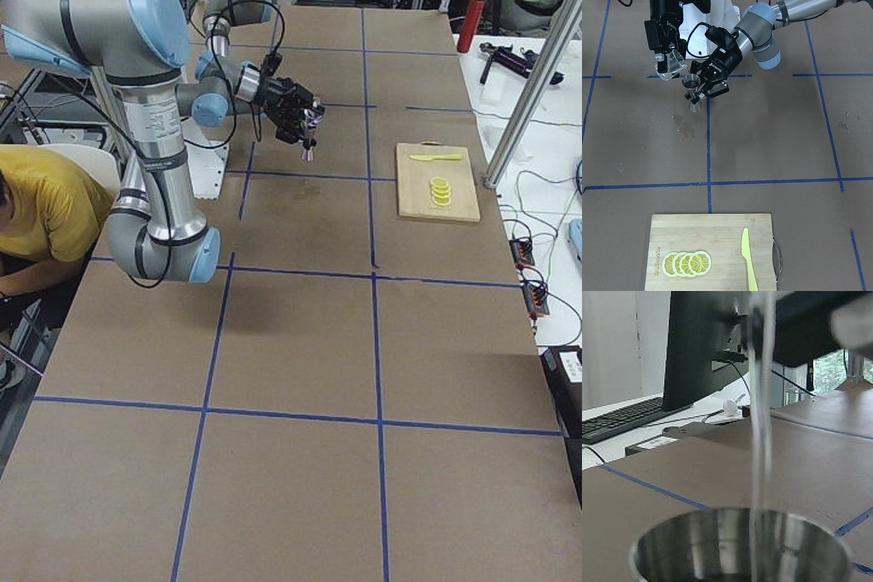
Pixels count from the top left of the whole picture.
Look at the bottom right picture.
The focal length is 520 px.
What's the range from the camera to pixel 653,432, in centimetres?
About 135 cm.

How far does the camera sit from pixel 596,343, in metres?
About 2.55 m.

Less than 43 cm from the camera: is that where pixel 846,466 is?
No.

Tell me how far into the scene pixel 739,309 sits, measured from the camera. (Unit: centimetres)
About 122 cm.

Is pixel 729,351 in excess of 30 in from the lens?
Yes.

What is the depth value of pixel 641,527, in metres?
About 0.62 m.

